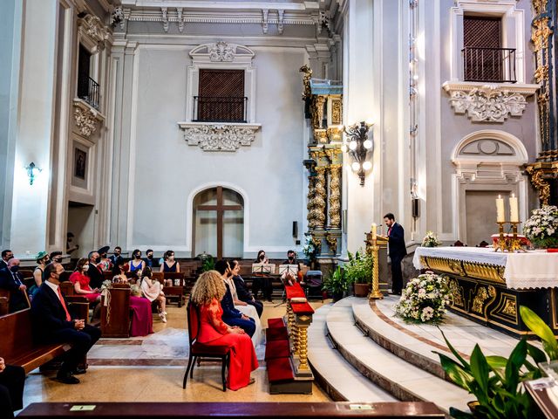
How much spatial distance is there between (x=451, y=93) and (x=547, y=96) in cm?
212

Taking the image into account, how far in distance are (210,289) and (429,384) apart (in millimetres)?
2372

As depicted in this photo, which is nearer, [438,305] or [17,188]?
[438,305]

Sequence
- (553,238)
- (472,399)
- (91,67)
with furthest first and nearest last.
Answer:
(91,67) → (553,238) → (472,399)

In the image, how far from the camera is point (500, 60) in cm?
1021

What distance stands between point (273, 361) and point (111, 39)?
13696mm

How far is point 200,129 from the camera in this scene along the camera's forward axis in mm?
14727

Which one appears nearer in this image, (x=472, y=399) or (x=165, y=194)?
(x=472, y=399)

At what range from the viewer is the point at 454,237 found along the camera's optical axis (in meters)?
9.38

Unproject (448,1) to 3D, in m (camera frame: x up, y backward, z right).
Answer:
(4.84, -9.78, 3.94)

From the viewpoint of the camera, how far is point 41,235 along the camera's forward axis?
1032 centimetres

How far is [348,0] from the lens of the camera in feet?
40.0

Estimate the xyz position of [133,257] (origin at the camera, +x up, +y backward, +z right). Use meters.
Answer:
(-1.20, -10.44, -3.60)

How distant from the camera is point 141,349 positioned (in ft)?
20.2

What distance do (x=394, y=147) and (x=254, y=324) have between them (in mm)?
6508

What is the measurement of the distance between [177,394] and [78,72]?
1171 centimetres

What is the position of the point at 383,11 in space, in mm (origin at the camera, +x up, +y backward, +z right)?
(5026, -10703, 2652)

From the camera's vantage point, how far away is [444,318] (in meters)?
6.07

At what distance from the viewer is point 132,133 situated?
14734 mm

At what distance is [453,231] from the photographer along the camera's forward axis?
9.41m

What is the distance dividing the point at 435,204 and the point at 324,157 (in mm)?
4434

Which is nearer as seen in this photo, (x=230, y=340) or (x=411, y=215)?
(x=230, y=340)

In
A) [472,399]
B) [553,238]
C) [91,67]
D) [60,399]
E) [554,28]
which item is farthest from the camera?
[91,67]
